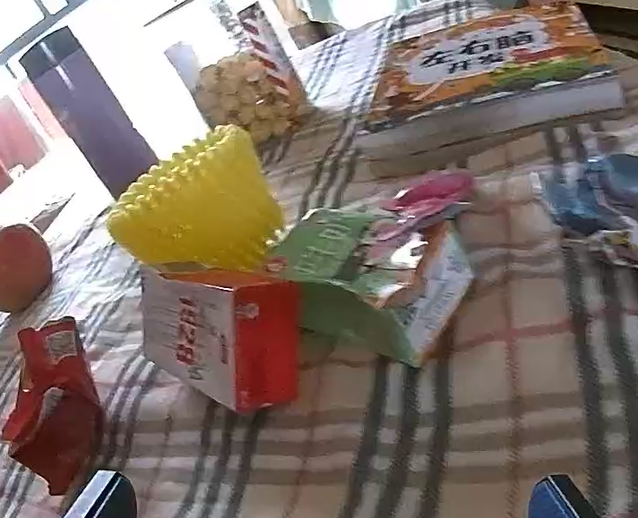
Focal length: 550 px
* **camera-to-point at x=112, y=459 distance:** 24.9 cm.
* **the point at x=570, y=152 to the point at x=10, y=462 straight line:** 36.6 cm.
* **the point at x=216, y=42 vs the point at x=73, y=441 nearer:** The point at x=73, y=441.
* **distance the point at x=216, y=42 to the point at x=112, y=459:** 33.8 cm.
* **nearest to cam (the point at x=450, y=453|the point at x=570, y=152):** The point at x=450, y=453.
